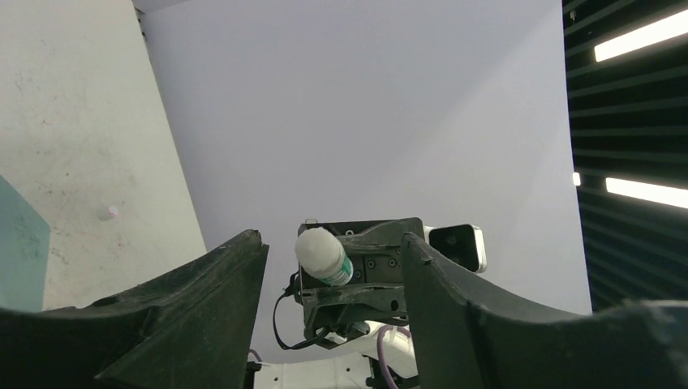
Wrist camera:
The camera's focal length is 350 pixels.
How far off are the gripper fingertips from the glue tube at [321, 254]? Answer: About 0.9cm.
